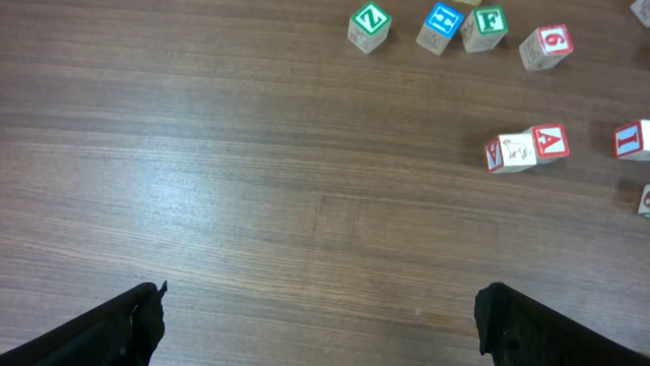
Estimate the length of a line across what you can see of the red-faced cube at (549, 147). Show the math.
Physical size ~ 3.3 cm
Edge pixels: (542, 125), (554, 160)
Size in pixels = sqrt((554 - 542)**2 + (160 - 125)**2) = 37 px
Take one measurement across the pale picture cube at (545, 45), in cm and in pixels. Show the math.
Physical size ~ 4.1 cm
Edge pixels: (539, 28), (552, 66)
Size in pixels = sqrt((552 - 539)**2 + (66 - 28)**2) = 40 px
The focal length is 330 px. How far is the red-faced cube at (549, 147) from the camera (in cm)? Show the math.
Depth = focal length * physical size / size in pixels = 330 * 3.3 / 37 = 29.4 cm
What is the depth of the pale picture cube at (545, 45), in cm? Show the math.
Depth = focal length * physical size / size in pixels = 330 * 4.1 / 40 = 33.8 cm
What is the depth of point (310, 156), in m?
0.33
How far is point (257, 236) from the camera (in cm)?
30.8
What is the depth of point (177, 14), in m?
0.36
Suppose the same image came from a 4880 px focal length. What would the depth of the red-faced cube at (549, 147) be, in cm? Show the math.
Depth = focal length * physical size / size in pixels = 4880 * 3.3 / 37 = 435.2 cm
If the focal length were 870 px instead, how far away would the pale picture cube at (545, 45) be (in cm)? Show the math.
Depth = focal length * physical size / size in pixels = 870 * 4.1 / 40 = 89.2 cm
